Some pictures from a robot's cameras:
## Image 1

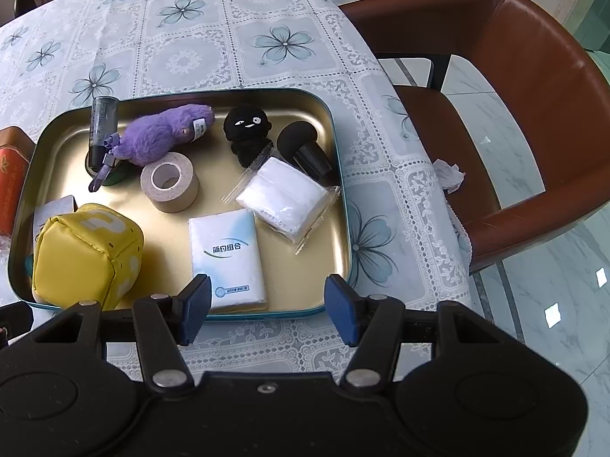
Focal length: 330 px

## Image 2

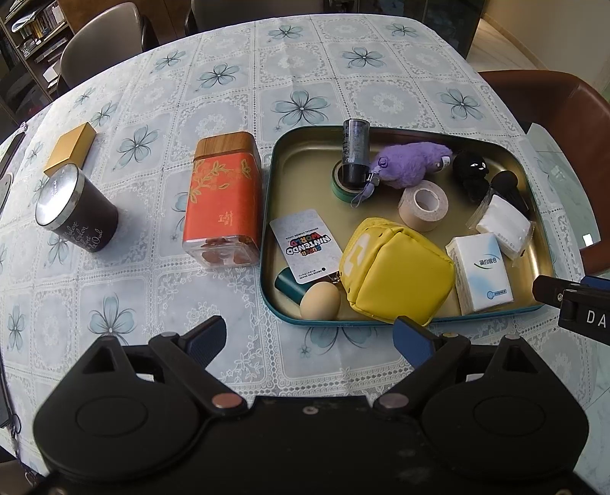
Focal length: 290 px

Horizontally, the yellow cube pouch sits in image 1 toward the left.
